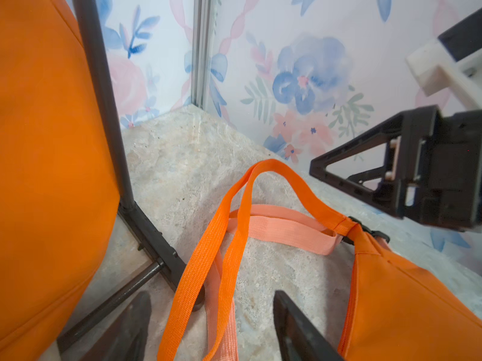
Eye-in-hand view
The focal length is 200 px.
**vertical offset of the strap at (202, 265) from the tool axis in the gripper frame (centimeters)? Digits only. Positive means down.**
9.7

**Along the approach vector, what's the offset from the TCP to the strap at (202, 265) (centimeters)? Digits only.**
10.6

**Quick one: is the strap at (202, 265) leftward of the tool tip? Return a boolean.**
true

